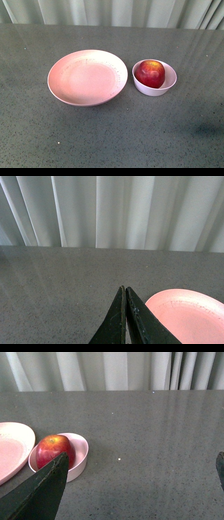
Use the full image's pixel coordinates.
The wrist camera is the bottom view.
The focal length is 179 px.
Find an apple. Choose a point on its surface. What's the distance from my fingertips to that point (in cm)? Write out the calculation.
Where the fingertips would meet: pixel (141, 457), depth ≈ 10.0 cm
Apple: pixel (53, 449), depth ≈ 34.2 cm
Ahead = object depth − fingertip depth = 34.2 − 10.0 = 24.2 cm
Right of the fingertips ≈ -15.0 cm
Down from the fingertips ≈ 3.9 cm
Total distance = √(ahead² + right² + down²) = √(24.2² + (-15.0)² + 3.9²) = 28.7 cm
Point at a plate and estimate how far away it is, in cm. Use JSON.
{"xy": [4, 452], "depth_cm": 43.1}
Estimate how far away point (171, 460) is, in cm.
40.8
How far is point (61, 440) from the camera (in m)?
0.36
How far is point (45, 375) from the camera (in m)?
0.72
